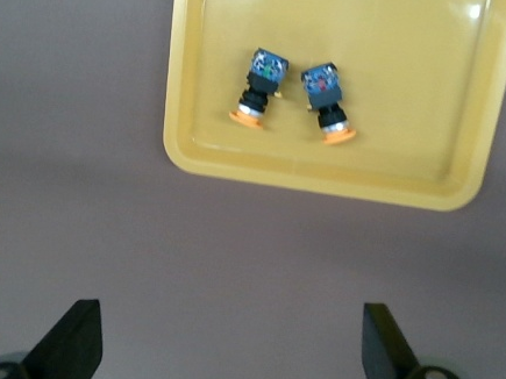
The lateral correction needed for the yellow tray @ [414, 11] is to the right.
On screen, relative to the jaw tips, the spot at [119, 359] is lower.
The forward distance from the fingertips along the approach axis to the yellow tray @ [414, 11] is 30.8 centimeters.
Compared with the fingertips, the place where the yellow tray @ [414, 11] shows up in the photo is higher.
